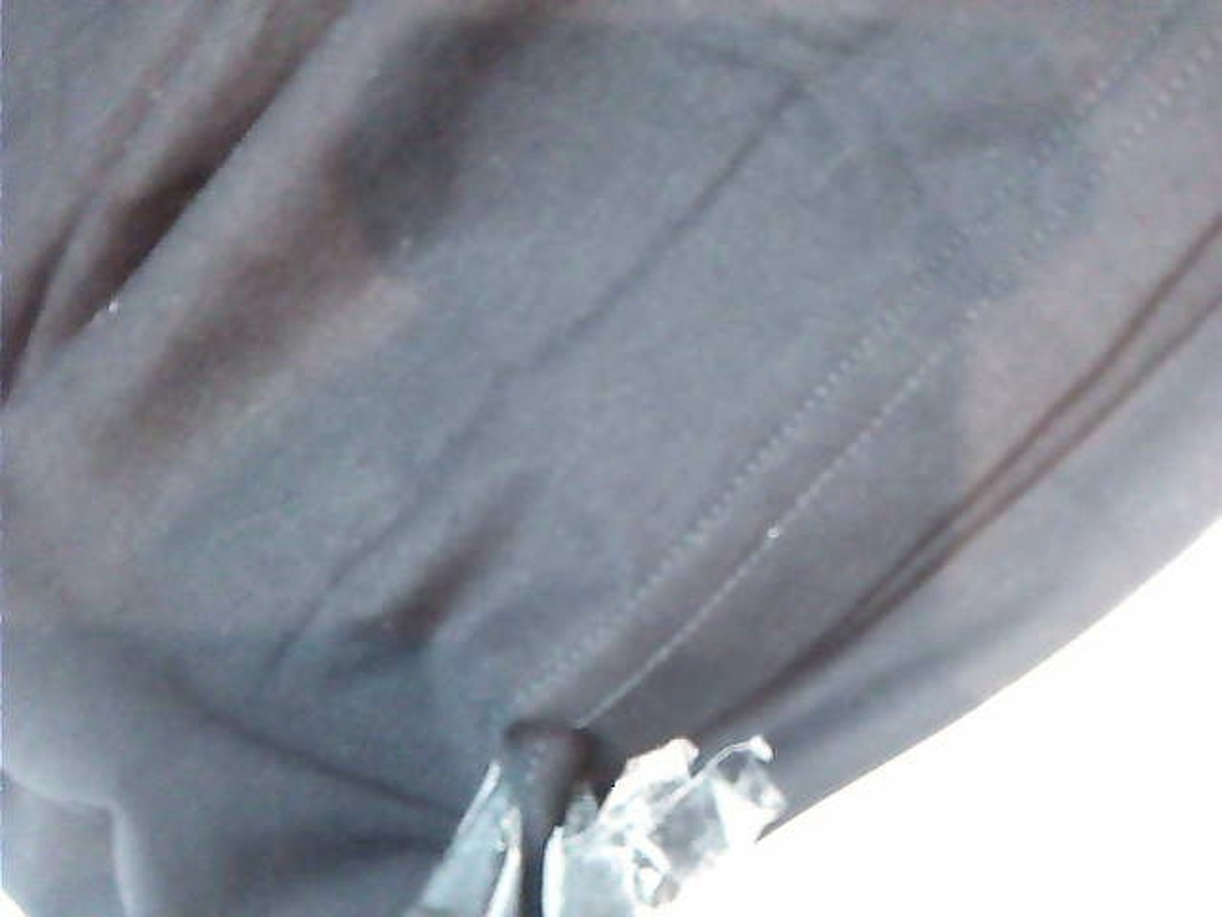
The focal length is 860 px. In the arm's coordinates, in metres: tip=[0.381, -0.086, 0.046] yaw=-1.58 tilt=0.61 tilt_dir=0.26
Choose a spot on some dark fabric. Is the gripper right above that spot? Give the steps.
Dark fabric: at (718, 371)
Going straight down, the gripper lands at: (564, 783)
Offset right in the image: about 0.019 m
Offset up in the image: about 0.050 m
Image right, in the arm's axes = (cos(yaw), sin(yaw)) = (cos(-1.58), sin(-1.58)) = (-0.009, -1.000)
Image up, in the arm's axes = (-sin(yaw), cos(yaw)) = (1.000, -0.009)
Move = offset right * image right + offset up * image up = 0.019 * (-0.009, -1.000) + 0.050 * (1.000, -0.009) = (0.050, -0.019) m
New position = tip + move = (0.381, -0.086) + (0.050, -0.019) = (0.431, -0.105) m
Distance to move = sqrt(0.050^2 + (-0.019)^2) = 0.053 m
Lined up (within 0.02 m)? 0.053 >= 0.02, so no
